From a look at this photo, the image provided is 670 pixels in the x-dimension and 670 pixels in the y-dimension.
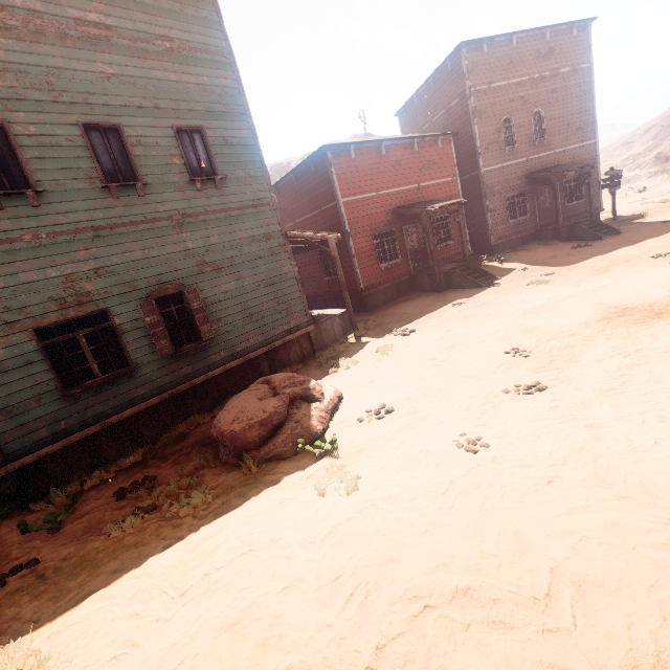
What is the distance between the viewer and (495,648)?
206cm

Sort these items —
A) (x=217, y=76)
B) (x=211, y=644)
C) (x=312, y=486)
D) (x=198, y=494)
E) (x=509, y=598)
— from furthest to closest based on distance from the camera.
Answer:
(x=217, y=76) > (x=198, y=494) > (x=312, y=486) > (x=211, y=644) > (x=509, y=598)

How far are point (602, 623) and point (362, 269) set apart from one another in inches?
542

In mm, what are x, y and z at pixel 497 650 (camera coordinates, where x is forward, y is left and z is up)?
(2045, -994, -1927)

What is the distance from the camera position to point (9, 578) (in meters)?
4.34

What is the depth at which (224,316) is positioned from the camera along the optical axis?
9297 mm

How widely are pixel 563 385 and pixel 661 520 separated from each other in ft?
11.3

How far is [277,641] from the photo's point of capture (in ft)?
8.21

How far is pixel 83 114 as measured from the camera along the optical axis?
7.18 m

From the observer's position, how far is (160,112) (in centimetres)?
819

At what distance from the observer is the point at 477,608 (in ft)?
7.75

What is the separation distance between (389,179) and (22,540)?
16.5m

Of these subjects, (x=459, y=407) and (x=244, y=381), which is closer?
(x=459, y=407)

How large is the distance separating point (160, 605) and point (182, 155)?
361 inches

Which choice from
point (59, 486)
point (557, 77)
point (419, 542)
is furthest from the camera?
point (557, 77)

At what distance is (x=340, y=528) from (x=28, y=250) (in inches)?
306

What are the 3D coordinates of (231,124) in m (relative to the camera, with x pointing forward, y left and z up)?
(9.41, 2.90, 5.93)

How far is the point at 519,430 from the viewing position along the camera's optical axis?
4.68m

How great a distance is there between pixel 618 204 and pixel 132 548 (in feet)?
135

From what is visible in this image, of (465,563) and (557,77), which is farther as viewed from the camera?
(557,77)

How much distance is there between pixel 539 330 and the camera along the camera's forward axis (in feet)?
27.2

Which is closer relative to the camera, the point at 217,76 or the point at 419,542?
the point at 419,542

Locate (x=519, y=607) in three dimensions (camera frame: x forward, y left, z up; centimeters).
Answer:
(229, -126, -186)
